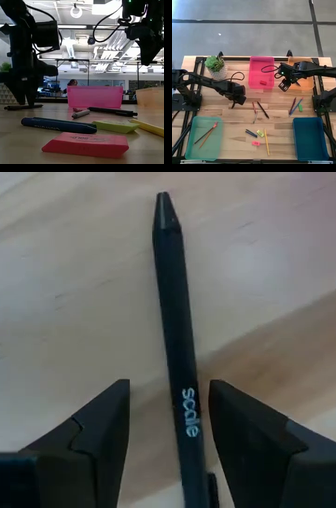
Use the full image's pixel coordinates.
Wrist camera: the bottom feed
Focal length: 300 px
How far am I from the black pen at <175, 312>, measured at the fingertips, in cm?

3.0

